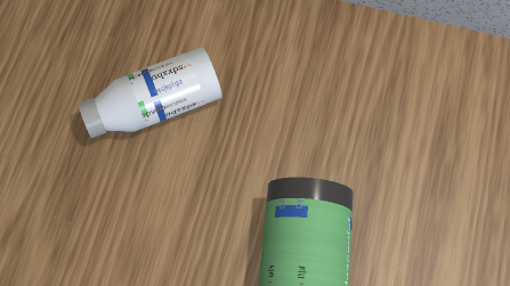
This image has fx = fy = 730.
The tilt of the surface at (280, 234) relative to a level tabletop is 40 degrees.
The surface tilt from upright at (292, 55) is 90 degrees.
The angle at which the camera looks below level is 72 degrees.
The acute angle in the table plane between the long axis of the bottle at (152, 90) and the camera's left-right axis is 23 degrees.
